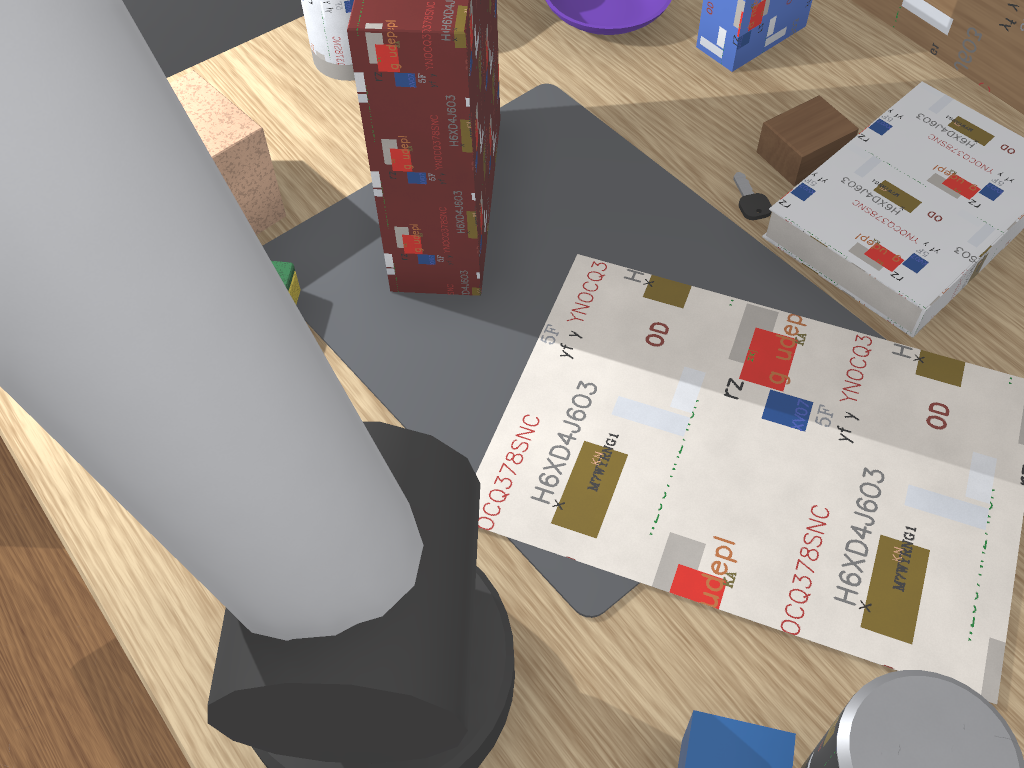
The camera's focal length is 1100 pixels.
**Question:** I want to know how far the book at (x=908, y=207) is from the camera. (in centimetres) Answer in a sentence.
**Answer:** The image puts the book at (x=908, y=207) at a depth of 71.5 centimeters.

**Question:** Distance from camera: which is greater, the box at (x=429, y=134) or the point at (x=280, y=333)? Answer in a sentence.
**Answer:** Comparing the point at (x=280, y=333) and the box at (x=429, y=134), the more distant object is the box at (x=429, y=134).

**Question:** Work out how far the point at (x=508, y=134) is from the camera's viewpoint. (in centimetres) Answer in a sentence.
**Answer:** The range from the camera to the point at (x=508, y=134) is 79.4 centimeters.

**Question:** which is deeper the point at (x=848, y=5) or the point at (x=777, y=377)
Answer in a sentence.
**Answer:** Ranking the point at (x=848, y=5) and the point at (x=777, y=377) by depth, the farther comes out as the point at (x=848, y=5).

